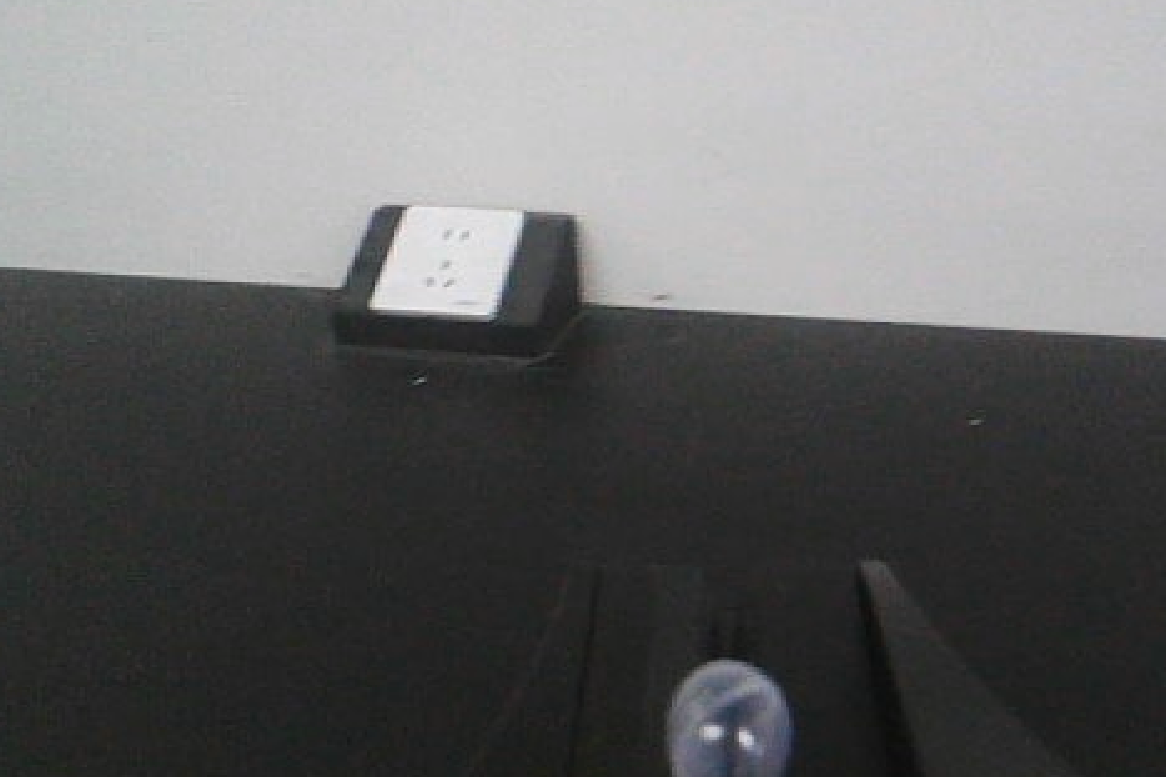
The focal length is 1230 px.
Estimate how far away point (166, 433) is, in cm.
70.5
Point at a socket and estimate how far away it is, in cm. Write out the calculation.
Position in the image: (480, 281)
Opposite edges: (350, 271), (577, 288)
Size in the image = √((577 − 350)² + (288 − 271)²) = 228 px
Real size ≈ 14.7 cm
Depth = focal length × real size ÷ size in the image = 1230 × 14.7 ÷ 228 = 79.3 cm
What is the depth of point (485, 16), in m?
0.78
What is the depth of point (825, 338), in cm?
79.8
